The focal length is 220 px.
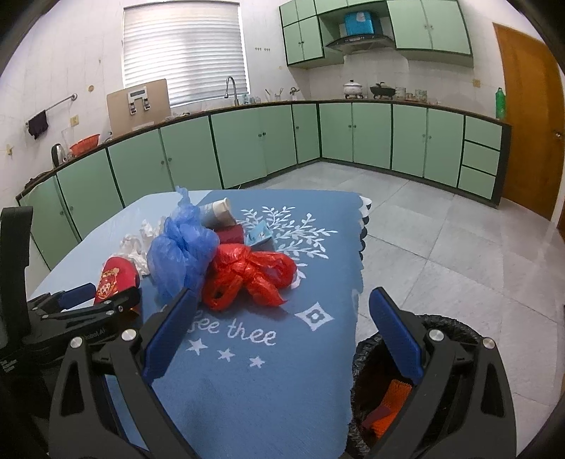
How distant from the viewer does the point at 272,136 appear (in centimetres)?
194.0

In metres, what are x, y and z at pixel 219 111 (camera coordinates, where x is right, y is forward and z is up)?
(-0.524, 1.521, 0.978)

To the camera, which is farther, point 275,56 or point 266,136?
point 275,56

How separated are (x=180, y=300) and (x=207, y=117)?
1.758 m

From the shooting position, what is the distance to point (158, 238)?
0.171 metres

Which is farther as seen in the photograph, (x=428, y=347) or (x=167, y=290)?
(x=167, y=290)

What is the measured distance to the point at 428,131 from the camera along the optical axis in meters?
1.431

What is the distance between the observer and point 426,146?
151.3 centimetres

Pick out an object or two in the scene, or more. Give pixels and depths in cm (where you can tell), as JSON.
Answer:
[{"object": "small carton", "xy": [260, 235], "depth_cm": 26.0}, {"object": "red plastic bag", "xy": [251, 275], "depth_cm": 18.8}, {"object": "paper cup", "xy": [219, 212], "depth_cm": 26.5}, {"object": "black-lined trash bin", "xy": [445, 328]}]

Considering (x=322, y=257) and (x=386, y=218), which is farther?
(x=386, y=218)

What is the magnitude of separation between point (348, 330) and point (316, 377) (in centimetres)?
5.5

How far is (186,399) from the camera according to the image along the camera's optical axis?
0.115m

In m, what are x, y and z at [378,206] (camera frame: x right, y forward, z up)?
(0.652, 1.393, 0.172)

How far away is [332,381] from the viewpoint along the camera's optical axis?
5.14 inches

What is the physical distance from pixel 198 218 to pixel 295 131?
7.154ft

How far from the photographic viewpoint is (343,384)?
13.1 cm

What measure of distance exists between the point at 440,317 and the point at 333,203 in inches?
13.09

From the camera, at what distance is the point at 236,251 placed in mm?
202
